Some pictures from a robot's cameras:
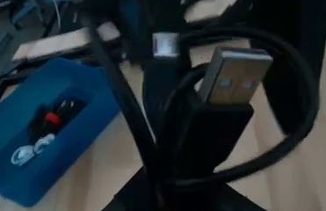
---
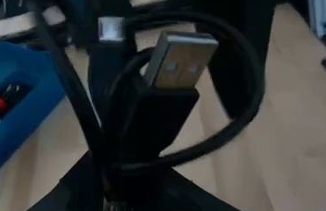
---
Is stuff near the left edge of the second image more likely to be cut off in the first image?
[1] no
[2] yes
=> [1]
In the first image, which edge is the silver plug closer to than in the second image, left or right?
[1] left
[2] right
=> [2]
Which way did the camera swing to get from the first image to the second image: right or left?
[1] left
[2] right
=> [2]
